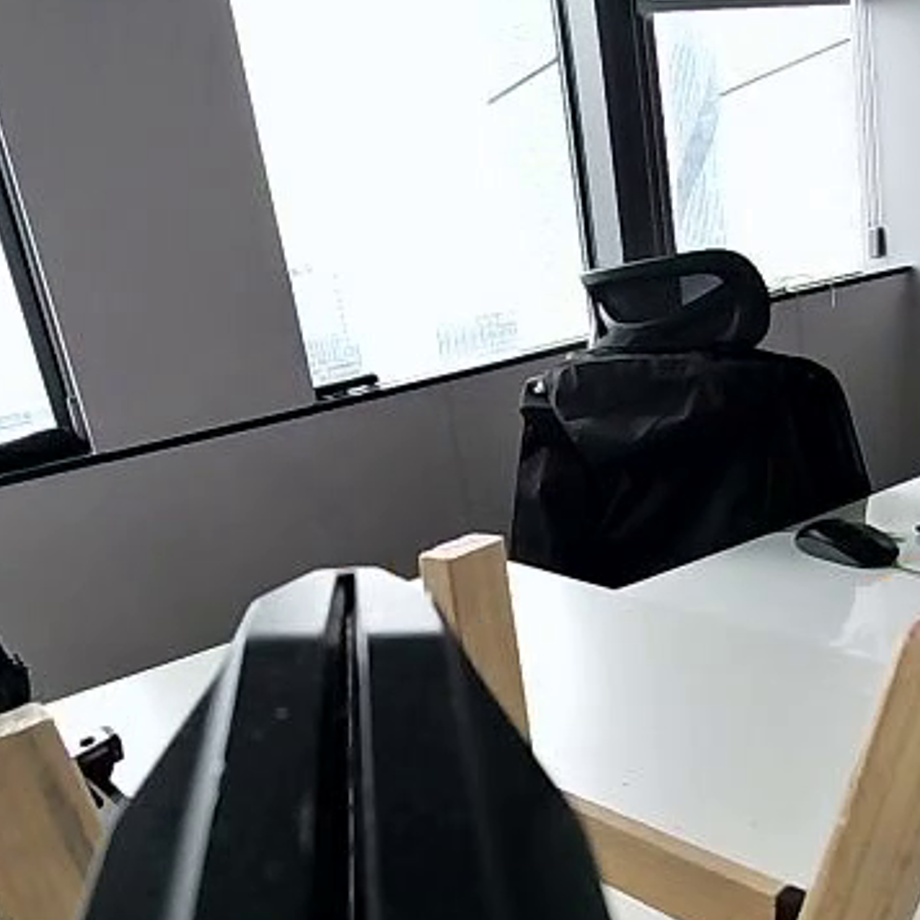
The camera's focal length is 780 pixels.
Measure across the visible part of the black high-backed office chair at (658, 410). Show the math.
Actual span ≈ 44.3 cm
Edges: (519, 461), (805, 358)
Span in the image = √((805 − 519)² + (461 − 358)²) = 304 px
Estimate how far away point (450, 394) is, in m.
1.668
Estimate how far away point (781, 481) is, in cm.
95.7
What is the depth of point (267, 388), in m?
1.541
